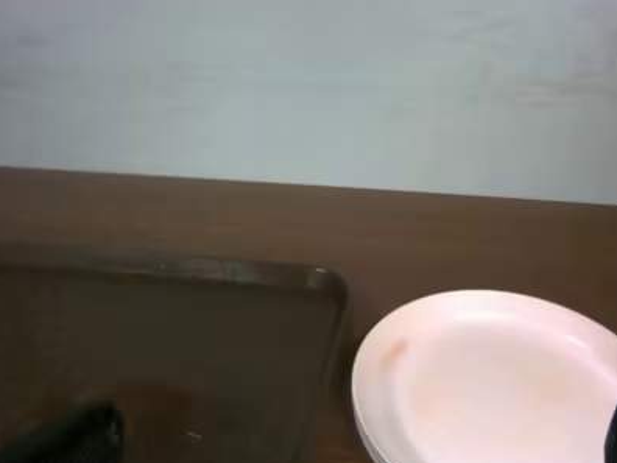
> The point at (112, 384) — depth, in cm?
The depth is 35.5 centimeters.
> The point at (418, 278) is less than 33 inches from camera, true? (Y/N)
Y
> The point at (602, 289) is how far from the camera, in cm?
It's 41.4 centimeters away.
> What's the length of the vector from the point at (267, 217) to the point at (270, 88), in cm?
~16.0 centimeters
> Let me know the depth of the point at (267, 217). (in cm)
57.8 centimeters from the camera.
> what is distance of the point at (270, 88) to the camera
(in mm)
The camera is 615 millimeters from the point at (270, 88).
